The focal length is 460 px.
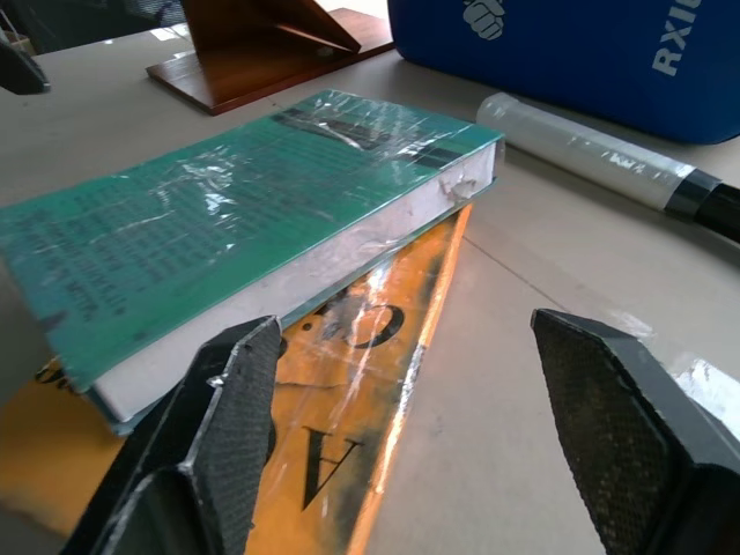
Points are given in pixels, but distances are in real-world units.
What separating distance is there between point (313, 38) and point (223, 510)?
0.517 m

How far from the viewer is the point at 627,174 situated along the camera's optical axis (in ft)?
0.822

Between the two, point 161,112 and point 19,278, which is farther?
point 161,112

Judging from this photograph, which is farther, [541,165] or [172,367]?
[541,165]

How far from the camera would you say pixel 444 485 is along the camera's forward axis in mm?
158

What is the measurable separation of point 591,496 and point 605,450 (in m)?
0.010

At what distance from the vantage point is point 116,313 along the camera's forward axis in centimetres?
15.9

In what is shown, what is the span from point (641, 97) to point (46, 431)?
14.61 inches

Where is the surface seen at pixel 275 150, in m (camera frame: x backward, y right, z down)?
(-0.249, -0.049, -0.069)

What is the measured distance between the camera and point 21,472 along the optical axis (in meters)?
0.159

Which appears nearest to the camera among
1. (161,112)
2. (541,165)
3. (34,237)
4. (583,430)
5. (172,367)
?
(583,430)

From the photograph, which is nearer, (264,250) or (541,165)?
(264,250)

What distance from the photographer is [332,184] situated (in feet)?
0.704

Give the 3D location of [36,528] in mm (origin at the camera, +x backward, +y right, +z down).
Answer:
(-158, -115, 88)

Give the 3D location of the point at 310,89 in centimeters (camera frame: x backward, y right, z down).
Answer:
(-42.0, -5.0, -17.3)

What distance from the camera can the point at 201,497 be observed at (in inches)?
2.32

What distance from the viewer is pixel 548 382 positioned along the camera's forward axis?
0.324 feet

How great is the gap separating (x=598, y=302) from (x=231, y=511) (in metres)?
0.193

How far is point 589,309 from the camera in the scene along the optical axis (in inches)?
8.21

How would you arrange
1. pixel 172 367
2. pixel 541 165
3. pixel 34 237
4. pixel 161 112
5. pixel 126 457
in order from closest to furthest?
pixel 126 457 → pixel 172 367 → pixel 34 237 → pixel 541 165 → pixel 161 112

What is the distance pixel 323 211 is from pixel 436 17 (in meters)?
0.284

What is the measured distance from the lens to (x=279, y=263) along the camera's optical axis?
0.173 meters
